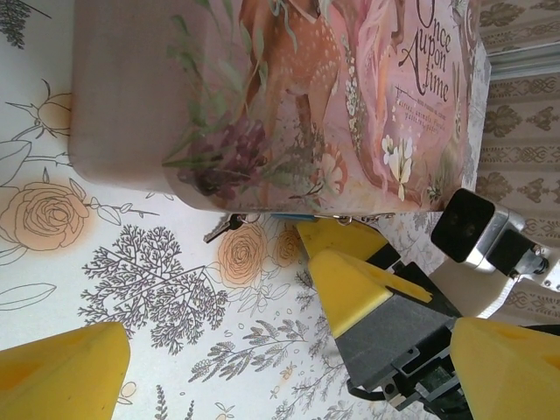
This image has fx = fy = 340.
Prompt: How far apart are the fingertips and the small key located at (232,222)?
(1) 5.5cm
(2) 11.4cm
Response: (2) 11.4cm

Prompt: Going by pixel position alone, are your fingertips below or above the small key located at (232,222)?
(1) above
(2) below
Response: (2) below

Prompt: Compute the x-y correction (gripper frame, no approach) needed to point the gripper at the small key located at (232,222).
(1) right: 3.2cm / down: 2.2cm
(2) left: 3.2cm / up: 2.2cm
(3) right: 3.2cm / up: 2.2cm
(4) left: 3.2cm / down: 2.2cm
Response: (4) left: 3.2cm / down: 2.2cm

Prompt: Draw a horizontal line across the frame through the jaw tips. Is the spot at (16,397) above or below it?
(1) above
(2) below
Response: (2) below

